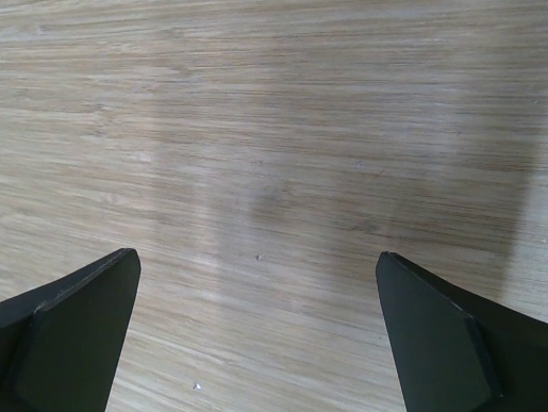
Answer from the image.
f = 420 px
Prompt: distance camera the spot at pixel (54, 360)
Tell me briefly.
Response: Close to 9.0 cm.

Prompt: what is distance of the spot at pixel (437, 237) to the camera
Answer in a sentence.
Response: Its depth is about 15.0 cm.

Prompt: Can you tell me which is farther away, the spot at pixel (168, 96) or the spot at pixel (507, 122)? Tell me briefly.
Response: The spot at pixel (168, 96), by depth.

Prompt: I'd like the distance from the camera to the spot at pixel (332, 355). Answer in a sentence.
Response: It's 17.6 cm away.

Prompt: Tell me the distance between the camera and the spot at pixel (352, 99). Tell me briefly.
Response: 15.5 cm.

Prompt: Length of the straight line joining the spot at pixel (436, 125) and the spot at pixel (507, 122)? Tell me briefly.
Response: Roughly 2.1 cm in a straight line.

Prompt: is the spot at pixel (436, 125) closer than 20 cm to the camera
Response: Yes

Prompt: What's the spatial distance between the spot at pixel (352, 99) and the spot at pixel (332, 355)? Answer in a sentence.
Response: I get 10.4 cm.

